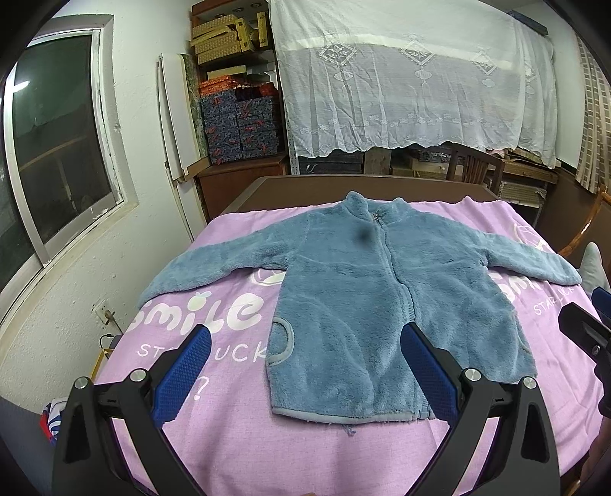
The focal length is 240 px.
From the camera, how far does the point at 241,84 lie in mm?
1243

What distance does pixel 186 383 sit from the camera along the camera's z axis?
0.08 meters

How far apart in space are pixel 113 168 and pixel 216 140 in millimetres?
732

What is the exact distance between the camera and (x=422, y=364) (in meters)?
0.08

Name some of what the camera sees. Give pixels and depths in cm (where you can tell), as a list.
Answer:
- lace curtain (412,84)
- blue fleece zip jacket (363,290): 30.5 cm
- pink cloth (237,439): 16.7 cm
- window (57,152)
- brown table (344,187)

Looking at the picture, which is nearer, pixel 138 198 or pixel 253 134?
pixel 138 198

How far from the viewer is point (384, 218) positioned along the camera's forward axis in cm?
45.3

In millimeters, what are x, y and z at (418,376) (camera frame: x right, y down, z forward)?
(50, 52, 85)

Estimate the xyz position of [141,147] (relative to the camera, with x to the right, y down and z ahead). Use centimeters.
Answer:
(-86.2, -58.3, 90.4)

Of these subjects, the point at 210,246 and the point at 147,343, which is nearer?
the point at 147,343

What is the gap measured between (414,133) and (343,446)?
1.34 m

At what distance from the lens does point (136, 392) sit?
0.05m

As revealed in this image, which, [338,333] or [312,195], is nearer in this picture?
[338,333]

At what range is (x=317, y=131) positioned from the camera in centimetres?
110.7

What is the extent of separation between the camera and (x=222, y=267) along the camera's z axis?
35.3 cm

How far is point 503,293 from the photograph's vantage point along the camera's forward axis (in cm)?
25.5

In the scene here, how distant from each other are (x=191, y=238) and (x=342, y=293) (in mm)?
1393

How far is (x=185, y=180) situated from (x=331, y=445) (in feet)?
4.82
